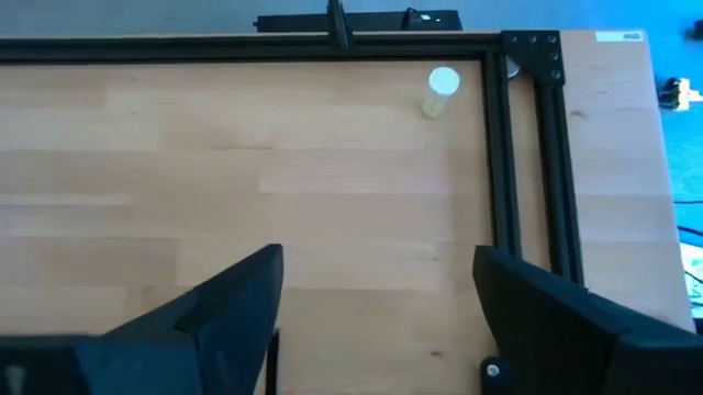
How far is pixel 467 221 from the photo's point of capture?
1.178 feet

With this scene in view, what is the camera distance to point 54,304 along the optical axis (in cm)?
35.6

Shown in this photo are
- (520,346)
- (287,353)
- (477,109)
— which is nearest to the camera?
(520,346)

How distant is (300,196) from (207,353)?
1.024 feet

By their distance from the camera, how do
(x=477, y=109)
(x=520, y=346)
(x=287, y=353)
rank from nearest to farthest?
(x=520, y=346) < (x=287, y=353) < (x=477, y=109)

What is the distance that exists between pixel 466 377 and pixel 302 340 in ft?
0.515

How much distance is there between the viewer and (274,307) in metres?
0.093

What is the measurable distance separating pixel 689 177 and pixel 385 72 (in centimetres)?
135.5

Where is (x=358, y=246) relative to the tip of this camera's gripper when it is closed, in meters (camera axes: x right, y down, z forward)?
(-0.001, 0.032, 0.248)

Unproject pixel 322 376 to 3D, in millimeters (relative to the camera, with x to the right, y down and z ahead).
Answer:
(-25, 170, 333)

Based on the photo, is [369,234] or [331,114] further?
[331,114]

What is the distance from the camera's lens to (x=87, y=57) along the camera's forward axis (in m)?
0.397

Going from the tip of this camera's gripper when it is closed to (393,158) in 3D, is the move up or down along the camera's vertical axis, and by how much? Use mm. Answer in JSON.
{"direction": "up", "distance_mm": 58}

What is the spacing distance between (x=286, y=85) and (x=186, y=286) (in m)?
0.237

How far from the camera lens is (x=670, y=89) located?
125.3 centimetres

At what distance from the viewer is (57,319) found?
0.353m

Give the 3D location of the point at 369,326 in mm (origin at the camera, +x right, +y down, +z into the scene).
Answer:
(19, 125, 341)

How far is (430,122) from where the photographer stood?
1.249 feet

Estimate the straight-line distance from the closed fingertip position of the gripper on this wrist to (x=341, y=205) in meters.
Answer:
0.258

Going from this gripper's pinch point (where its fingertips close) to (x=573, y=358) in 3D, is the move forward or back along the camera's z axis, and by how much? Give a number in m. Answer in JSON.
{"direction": "back", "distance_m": 0.041}

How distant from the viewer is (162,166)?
38.1 cm

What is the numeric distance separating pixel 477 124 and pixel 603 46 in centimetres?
17.0

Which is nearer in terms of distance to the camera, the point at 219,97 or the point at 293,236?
the point at 293,236

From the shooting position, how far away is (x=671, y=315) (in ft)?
1.081

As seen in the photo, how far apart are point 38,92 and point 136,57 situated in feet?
0.402

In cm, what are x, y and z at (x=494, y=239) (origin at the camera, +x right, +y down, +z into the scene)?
(14.4, 4.3, 35.1)

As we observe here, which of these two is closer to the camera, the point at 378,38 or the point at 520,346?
the point at 520,346
